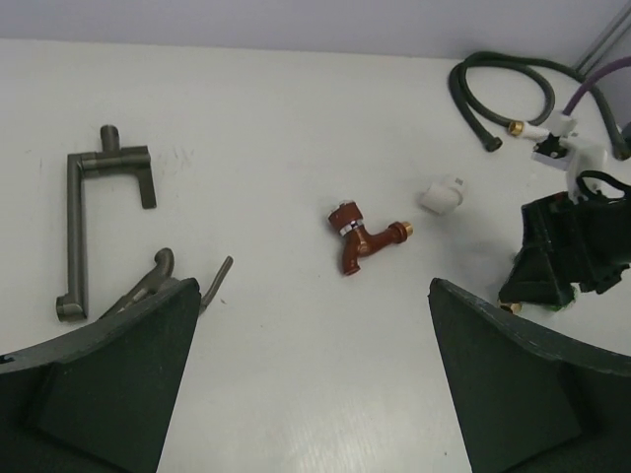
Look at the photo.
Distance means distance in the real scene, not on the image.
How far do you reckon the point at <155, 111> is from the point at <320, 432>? Around 43.6 centimeters.
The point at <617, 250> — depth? The camera is 32.4 centimeters from the point at <617, 250>.
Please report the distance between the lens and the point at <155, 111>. 50.6 centimeters from the camera.
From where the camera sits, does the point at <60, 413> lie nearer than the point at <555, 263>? yes
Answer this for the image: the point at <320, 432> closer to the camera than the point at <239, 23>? yes
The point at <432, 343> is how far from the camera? I'd say 42.3 centimeters.
